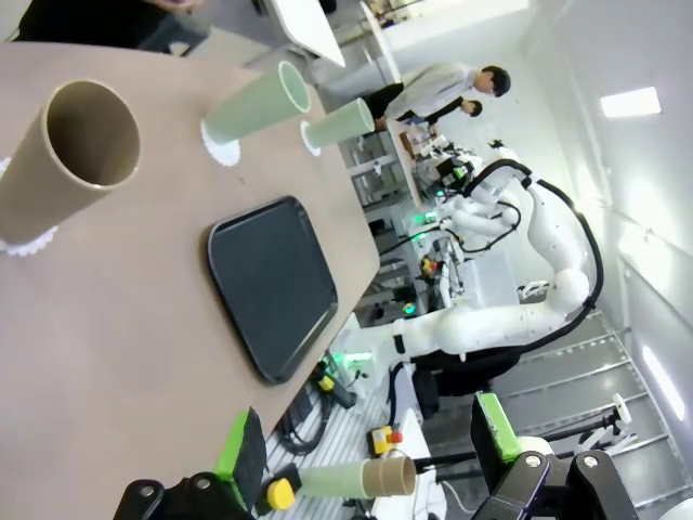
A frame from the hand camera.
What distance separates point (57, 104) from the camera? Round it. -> 21 cm
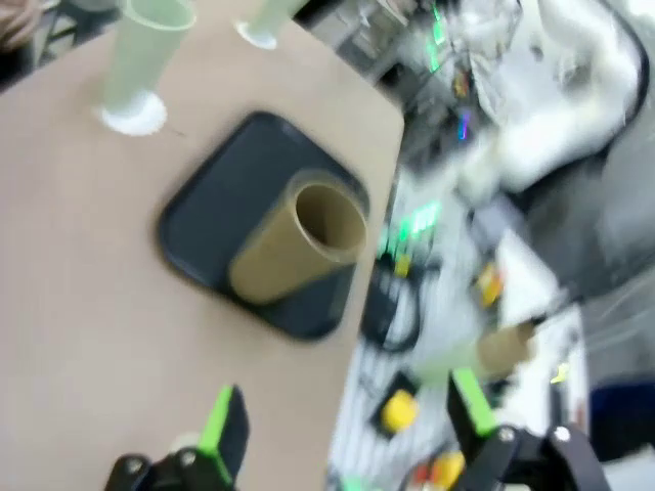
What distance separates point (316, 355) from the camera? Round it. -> 43 cm
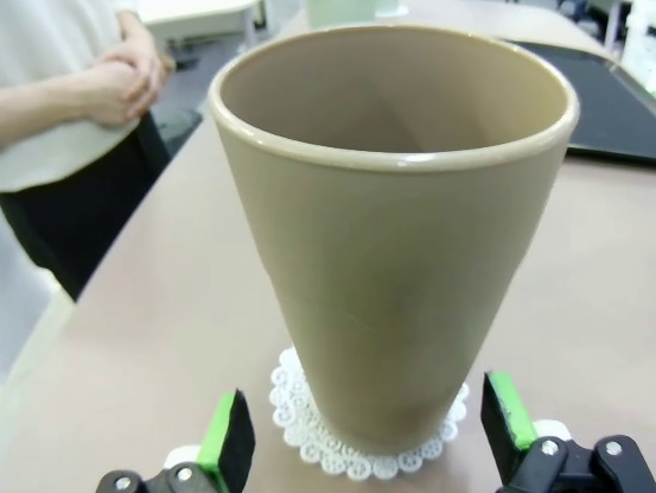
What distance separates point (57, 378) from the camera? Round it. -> 21 cm
